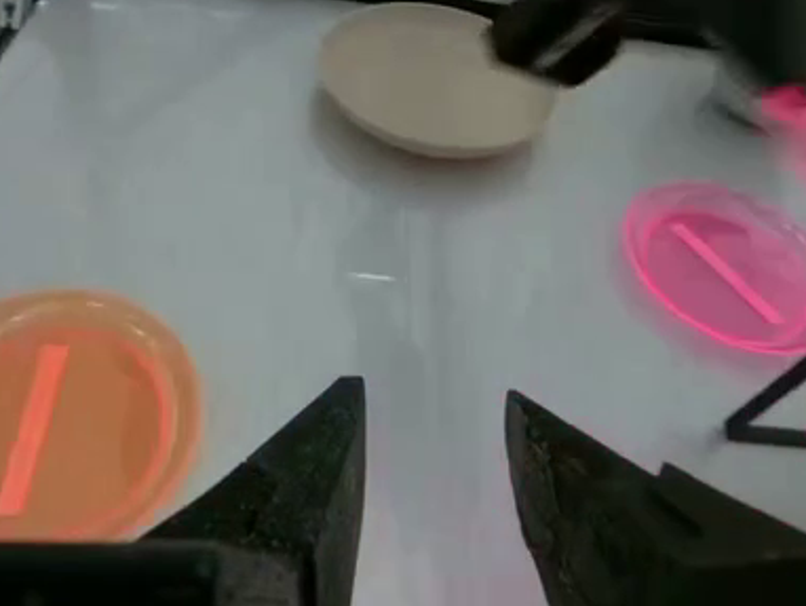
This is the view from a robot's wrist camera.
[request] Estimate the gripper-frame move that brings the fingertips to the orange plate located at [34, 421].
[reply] 7.0 inches to the left, 5.2 inches down, 8.1 inches forward
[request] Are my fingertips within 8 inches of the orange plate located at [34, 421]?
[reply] nope
